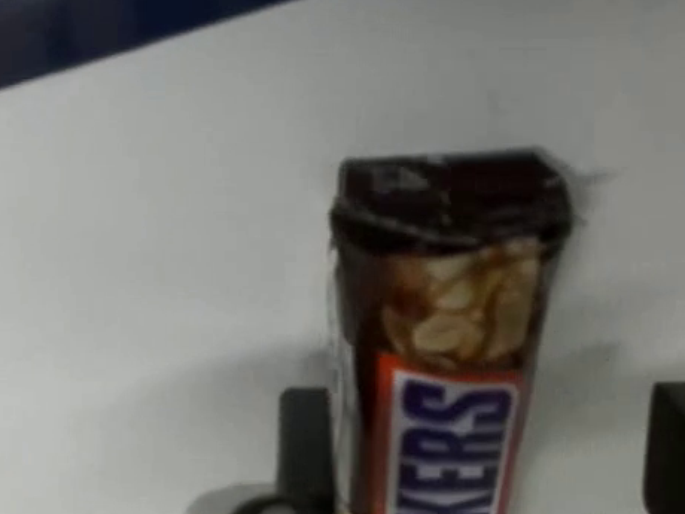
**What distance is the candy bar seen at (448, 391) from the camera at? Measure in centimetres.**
15.9

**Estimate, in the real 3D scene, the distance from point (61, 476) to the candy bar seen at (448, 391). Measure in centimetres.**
6.8

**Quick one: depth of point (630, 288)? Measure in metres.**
0.181

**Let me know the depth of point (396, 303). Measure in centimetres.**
15.0

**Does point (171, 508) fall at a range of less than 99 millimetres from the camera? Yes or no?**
no

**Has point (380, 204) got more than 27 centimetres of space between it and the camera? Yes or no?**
no

